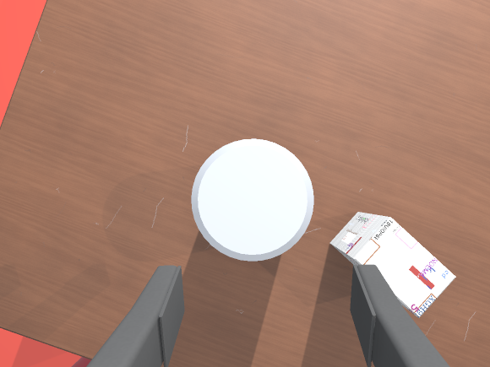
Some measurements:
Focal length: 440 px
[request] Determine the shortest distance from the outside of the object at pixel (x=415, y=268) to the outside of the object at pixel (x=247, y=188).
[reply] About 4cm.
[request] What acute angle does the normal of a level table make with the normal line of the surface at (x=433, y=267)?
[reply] About 0°.
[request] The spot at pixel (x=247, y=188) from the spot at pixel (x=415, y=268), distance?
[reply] About 12cm.
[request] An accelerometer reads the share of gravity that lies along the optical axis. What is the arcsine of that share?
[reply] About 88°.
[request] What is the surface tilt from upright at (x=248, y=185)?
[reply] About 90°.
